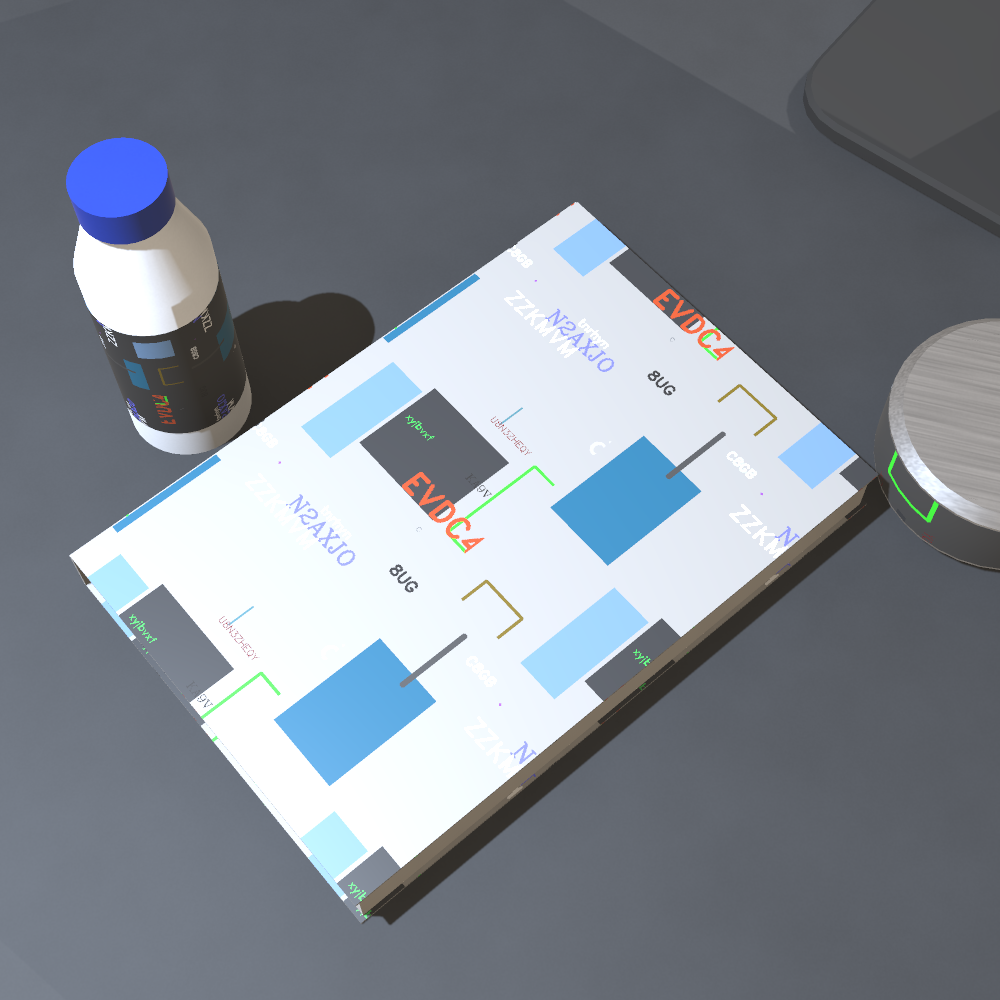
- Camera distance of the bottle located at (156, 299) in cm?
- 51.3 centimeters.
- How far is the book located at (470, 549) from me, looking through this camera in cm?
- 55.0 centimeters.
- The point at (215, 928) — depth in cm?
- 51.3 centimeters.
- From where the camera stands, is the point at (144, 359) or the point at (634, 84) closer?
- The point at (144, 359).
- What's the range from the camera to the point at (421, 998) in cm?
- 50.3 centimeters.
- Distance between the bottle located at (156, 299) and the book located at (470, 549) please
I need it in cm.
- 13.0 centimeters.
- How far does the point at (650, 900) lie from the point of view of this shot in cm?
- 51.6 centimeters.
